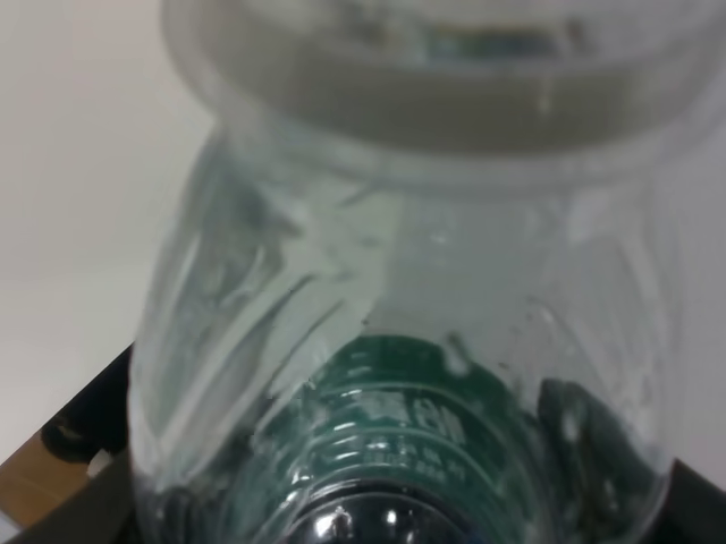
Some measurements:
* **the point at (77, 194) distance to camera:** 279 millimetres
* **the point at (125, 254) depth value:** 333 millimetres
* **measured depth of the point at (61, 205):** 277 millimetres
* **d(the point at (159, 205), the point at (68, 160)):** 68 millimetres
* **Distance (the point at (64, 192), the point at (78, 125)):** 31 millimetres
* **depth at the point at (64, 192):** 273 millimetres
* **Distance (the point at (61, 205), the point at (125, 254)):** 59 millimetres
